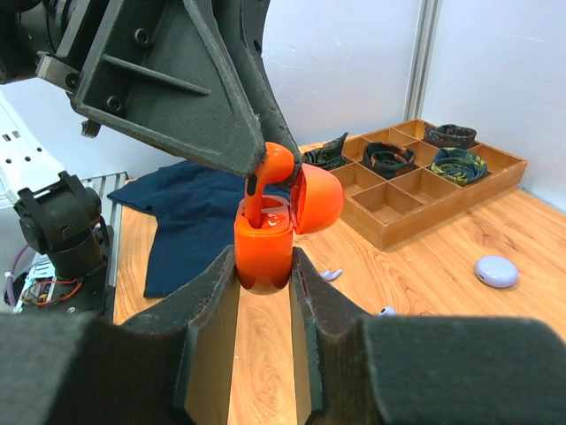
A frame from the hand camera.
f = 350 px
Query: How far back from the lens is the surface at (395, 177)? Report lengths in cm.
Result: Relative to the camera, the surface at (395, 177) sits at a depth of 59 cm.
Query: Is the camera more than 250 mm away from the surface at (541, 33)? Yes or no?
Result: yes
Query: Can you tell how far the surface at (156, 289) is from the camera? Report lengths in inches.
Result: Measured from the camera, the surface at (156, 289) is 18 in away.
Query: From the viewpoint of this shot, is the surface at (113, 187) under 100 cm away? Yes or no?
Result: yes
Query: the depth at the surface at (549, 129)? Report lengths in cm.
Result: The camera is separated from the surface at (549, 129) by 58 cm.
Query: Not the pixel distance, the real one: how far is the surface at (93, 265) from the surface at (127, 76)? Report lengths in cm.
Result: The surface at (93, 265) and the surface at (127, 76) sit about 42 cm from each other.
